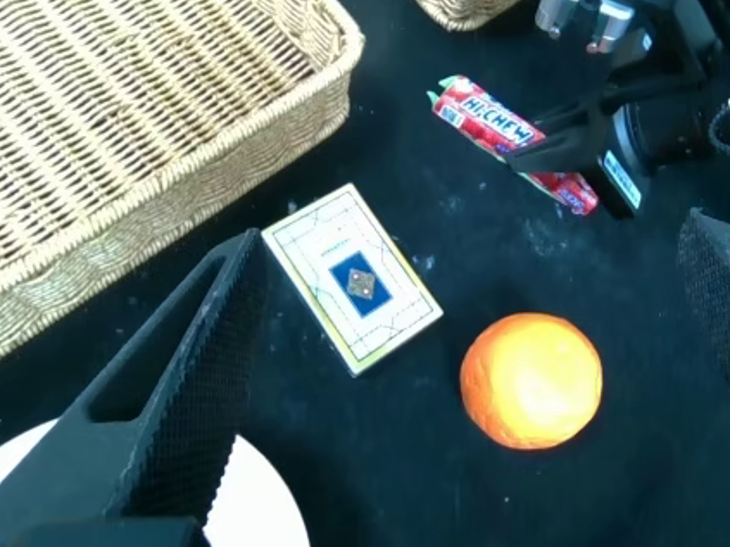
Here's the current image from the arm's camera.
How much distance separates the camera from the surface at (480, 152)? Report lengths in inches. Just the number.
14.4

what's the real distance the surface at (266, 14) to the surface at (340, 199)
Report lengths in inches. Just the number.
5.5

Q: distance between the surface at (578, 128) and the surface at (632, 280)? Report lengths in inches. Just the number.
4.5

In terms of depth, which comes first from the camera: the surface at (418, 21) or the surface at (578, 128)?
surface at (578, 128)

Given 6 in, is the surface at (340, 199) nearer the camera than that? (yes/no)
no

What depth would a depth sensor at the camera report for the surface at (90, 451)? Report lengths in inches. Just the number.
3.1

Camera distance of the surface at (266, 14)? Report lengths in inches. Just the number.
14.4

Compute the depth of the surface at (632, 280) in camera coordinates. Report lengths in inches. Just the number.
13.8

